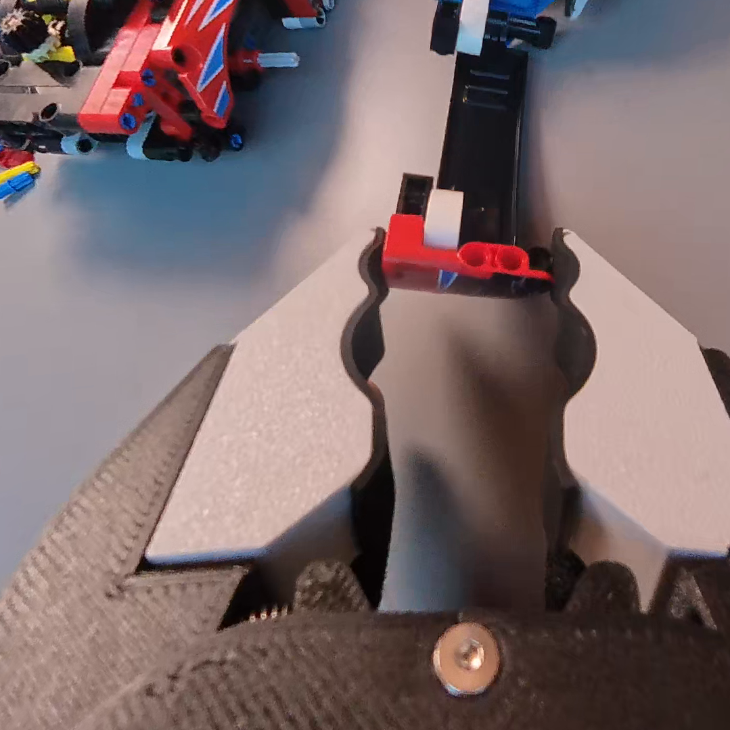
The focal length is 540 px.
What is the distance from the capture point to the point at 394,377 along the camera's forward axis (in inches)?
6.49

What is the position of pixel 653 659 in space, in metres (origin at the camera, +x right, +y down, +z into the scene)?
(0.027, 0.027, 0.050)

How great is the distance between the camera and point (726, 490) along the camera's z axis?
0.065m

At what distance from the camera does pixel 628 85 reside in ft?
0.499

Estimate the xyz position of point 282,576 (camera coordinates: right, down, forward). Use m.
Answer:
(-0.008, 0.024, 0.071)

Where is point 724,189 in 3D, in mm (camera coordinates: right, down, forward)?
(103, -50, 134)

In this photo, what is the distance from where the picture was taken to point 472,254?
0.387 feet

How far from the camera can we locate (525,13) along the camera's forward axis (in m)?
0.158

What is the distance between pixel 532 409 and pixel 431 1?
16.2cm

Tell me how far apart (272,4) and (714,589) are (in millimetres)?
234

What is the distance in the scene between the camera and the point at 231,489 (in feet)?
0.253

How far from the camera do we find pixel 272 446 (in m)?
0.082

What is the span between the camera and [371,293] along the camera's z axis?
0.107 m

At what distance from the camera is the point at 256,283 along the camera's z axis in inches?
7.64
